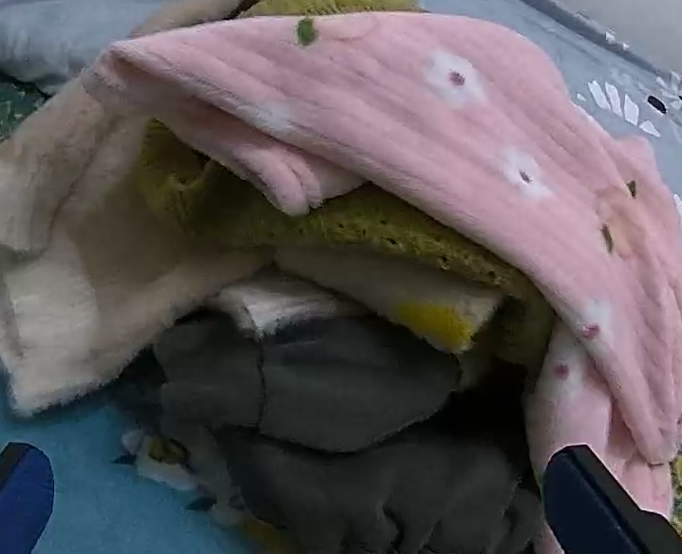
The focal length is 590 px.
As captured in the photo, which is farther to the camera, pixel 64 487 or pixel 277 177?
pixel 64 487

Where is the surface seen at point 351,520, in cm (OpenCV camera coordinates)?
(0.6, 11.3, 25.6)

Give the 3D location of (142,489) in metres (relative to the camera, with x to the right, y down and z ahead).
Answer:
(-0.111, 0.121, 0.302)

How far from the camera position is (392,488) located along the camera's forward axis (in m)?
0.257

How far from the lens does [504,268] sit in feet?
0.811

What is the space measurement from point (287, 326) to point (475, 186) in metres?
0.109

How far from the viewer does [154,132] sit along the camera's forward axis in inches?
11.11

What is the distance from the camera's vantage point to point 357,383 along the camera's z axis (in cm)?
27.4

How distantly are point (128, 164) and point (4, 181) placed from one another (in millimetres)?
80

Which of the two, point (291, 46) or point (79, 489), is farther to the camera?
point (79, 489)

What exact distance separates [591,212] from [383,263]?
0.353ft

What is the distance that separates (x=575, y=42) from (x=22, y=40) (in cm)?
82.1

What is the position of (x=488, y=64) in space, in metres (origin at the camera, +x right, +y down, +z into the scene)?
(0.071, -0.100, 0.259)

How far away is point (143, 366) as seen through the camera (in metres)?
0.334

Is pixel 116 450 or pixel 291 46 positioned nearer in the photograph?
pixel 291 46

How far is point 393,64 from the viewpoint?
236mm

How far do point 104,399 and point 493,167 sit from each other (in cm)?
25.4

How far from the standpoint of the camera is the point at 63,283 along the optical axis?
0.986 feet

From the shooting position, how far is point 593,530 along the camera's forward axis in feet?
0.301

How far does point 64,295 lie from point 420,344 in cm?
19.4

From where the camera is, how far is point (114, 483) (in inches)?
11.74
